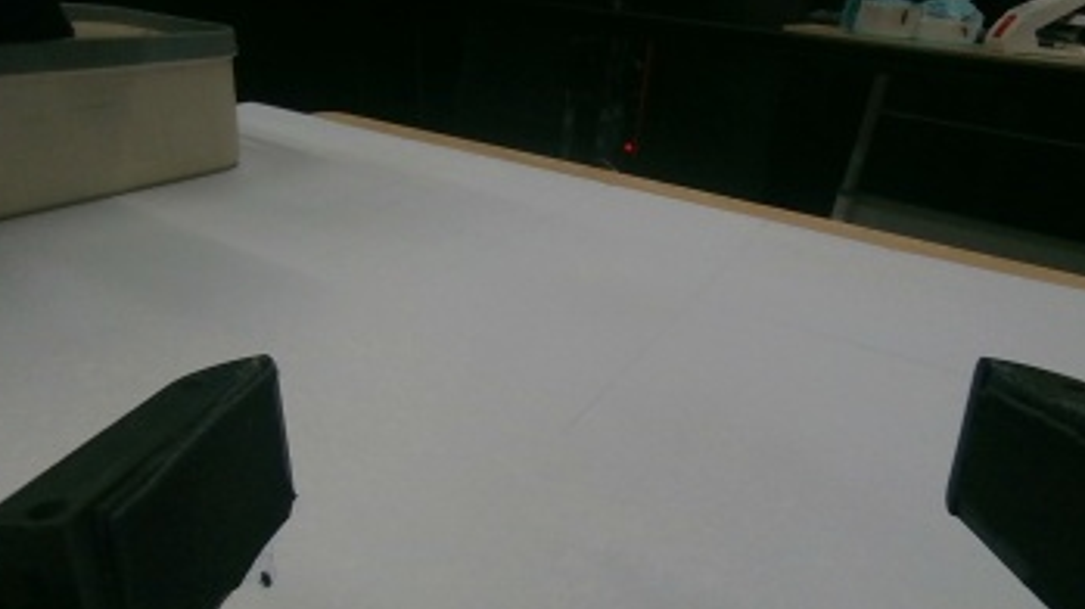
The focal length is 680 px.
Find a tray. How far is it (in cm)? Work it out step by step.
Location: (57, 138)
Opposite edges: (49, 43), (83, 201)
Apparent size = sqrt((83 - 49)**2 + (201 - 43)**2) = 162 px
Real size ~ 8.3 cm
Depth = focal length * real size / apparent size = 680 * 8.3 / 162 = 34.8 cm
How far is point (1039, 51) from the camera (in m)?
1.077
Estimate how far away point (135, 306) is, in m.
0.294
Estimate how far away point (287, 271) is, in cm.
33.4
